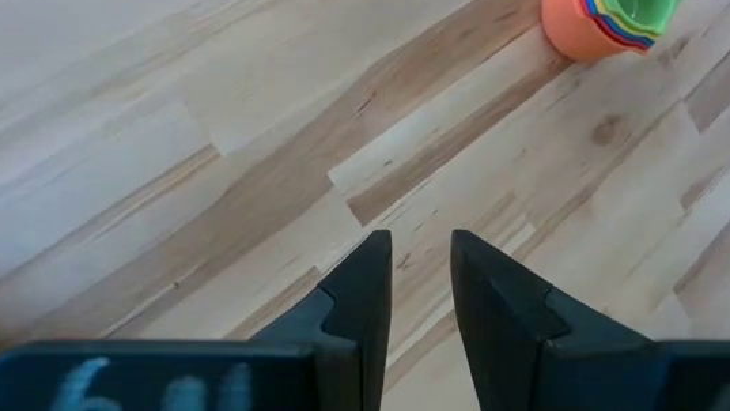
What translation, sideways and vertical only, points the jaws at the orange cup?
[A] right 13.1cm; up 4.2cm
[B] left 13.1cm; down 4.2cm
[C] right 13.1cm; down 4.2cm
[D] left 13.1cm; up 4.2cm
A

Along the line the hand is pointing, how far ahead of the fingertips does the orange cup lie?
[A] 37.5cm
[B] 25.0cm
B

